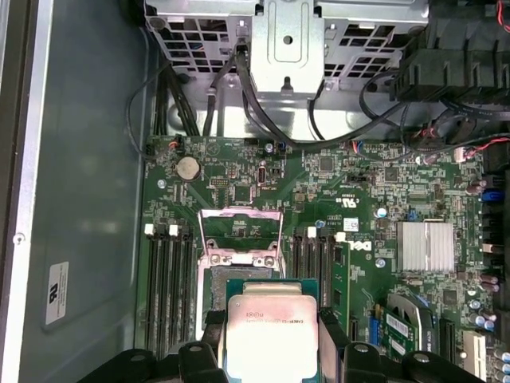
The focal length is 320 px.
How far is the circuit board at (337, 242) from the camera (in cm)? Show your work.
True size ≈ 29.8 cm
Edges: (140, 242), (480, 242)
Size in pixels = 480 - 140 = 340 px
Depth = focal length · true size / size in pixels = 320 · 29.8 / 340 = 28.0 cm
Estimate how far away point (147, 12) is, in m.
0.215
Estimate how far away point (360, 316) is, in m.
0.271
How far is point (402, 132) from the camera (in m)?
0.277
